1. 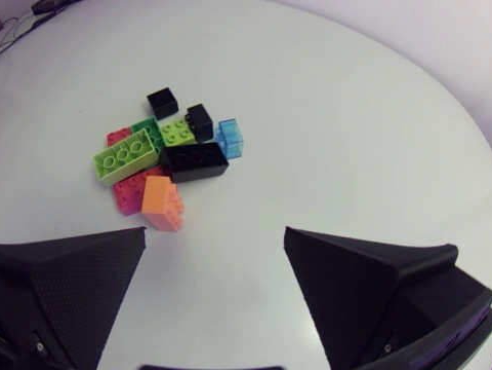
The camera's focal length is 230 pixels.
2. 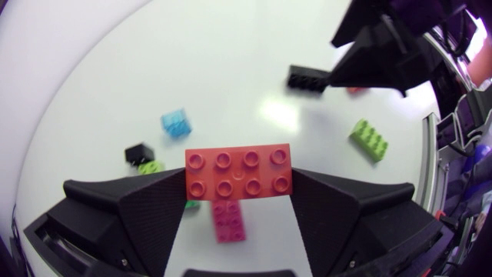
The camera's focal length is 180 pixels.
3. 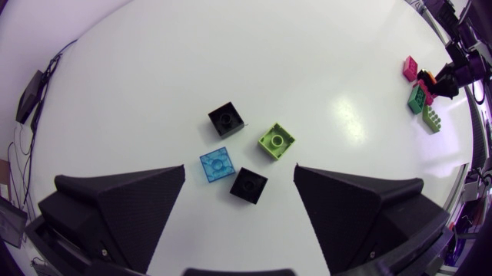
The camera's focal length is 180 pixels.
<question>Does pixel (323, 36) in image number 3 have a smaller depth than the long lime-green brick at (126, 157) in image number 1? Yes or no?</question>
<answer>No</answer>
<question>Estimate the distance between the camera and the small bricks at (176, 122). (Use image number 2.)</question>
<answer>203 millimetres</answer>
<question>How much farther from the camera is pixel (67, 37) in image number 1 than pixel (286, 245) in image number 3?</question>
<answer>195 millimetres</answer>
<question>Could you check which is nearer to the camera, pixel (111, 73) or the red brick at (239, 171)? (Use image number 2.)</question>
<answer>The red brick at (239, 171)</answer>
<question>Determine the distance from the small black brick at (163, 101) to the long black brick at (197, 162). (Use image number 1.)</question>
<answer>107 millimetres</answer>
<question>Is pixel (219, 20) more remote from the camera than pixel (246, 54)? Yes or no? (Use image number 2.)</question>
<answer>Yes</answer>
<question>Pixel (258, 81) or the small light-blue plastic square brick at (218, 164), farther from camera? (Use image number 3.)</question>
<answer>Pixel (258, 81)</answer>
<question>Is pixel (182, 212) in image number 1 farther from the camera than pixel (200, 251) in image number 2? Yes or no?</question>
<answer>Yes</answer>
